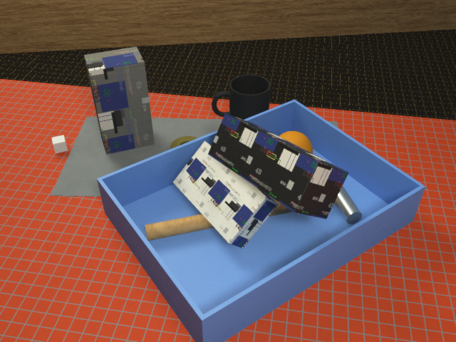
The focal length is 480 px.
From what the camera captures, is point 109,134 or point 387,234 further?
point 109,134

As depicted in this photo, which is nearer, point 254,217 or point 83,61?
point 254,217

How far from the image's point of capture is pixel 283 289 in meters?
0.629

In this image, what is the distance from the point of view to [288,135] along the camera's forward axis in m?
0.824

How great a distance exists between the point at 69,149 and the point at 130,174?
0.705 feet

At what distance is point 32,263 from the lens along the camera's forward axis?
0.706 meters

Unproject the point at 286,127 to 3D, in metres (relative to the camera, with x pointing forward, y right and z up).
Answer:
(0.935, 0.115, 0.084)

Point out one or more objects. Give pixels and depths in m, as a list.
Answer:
- box [120, 98]: 0.840 m

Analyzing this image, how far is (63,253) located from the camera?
2.365 feet

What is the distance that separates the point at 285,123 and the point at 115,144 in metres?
0.324

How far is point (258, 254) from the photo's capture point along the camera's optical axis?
0.715m

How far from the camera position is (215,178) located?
747mm

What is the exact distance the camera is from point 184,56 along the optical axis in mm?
3078

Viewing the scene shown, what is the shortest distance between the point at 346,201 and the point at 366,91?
214.0cm

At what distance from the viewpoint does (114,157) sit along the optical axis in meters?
0.895

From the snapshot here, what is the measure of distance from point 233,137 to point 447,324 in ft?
1.285

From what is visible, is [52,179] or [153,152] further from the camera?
[153,152]

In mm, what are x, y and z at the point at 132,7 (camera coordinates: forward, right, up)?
(3021, -599, 1031)
